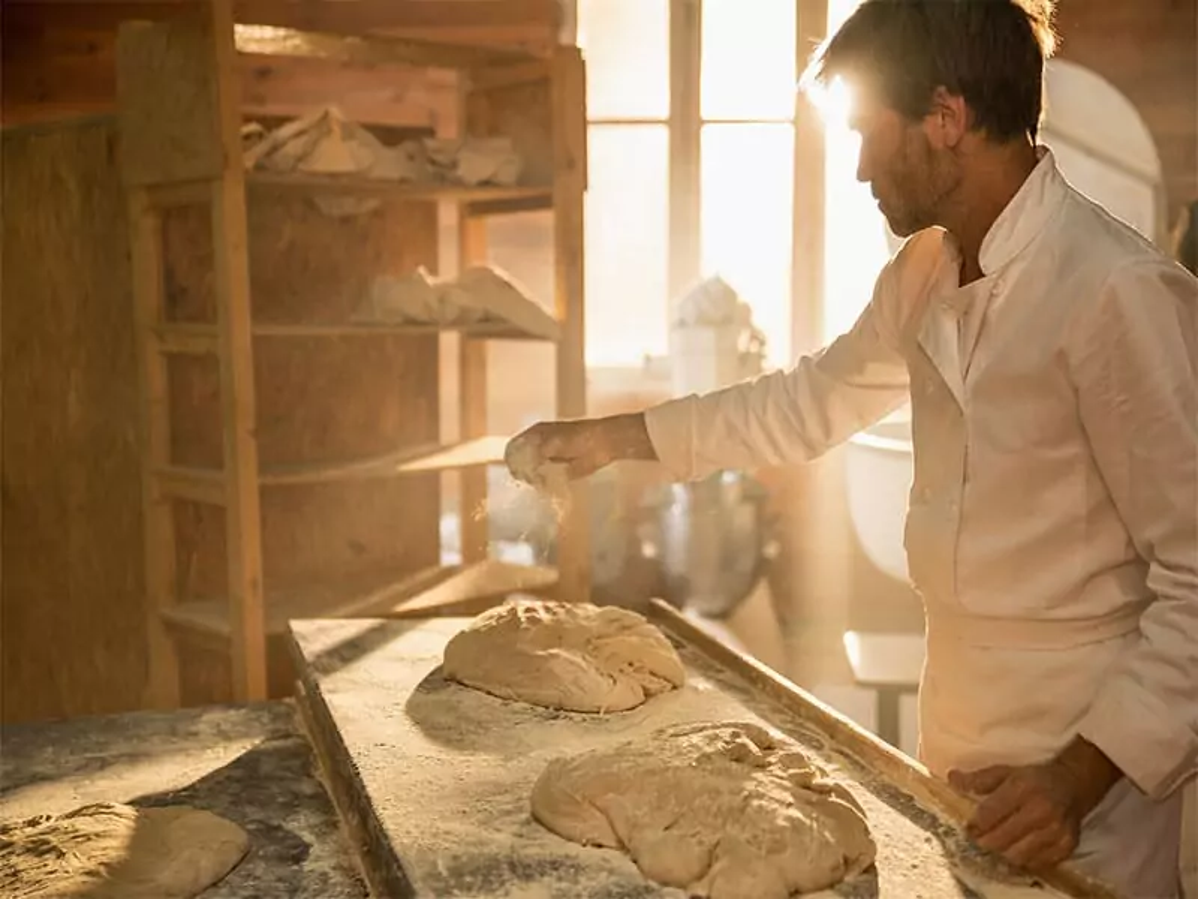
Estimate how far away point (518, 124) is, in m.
3.131
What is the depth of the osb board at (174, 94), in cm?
265.0
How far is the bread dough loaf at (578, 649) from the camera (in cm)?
180.2
